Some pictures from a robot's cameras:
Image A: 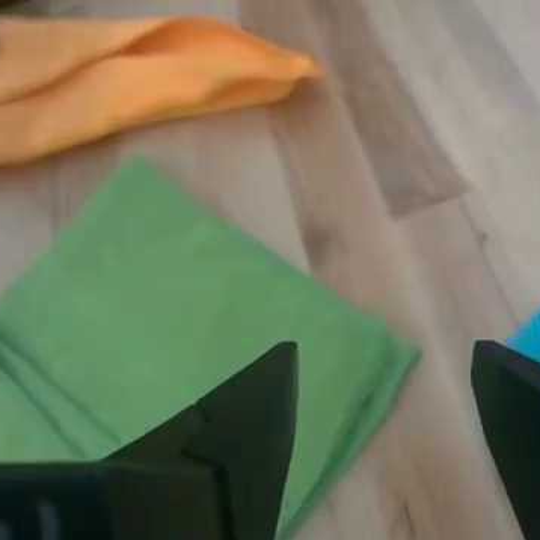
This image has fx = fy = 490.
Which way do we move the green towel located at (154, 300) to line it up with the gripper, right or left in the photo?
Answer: Right.
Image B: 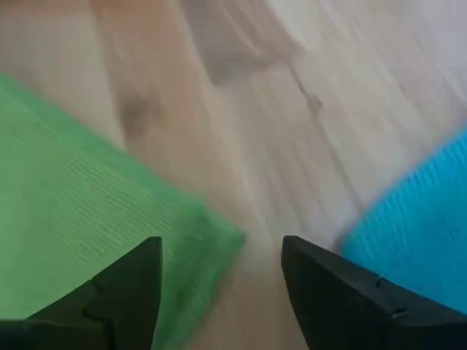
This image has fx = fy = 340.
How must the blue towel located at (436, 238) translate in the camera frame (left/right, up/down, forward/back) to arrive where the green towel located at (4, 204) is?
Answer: Left 15.6 centimeters, up 0.8 centimeters and forward 4.7 centimeters.
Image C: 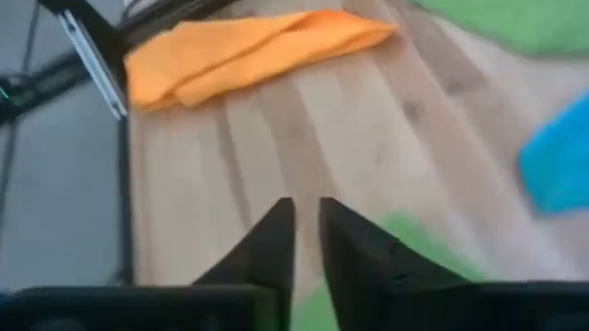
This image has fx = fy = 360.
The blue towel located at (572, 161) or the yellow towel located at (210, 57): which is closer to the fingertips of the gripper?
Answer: The blue towel.
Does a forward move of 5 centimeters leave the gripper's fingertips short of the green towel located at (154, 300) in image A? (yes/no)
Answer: Yes.
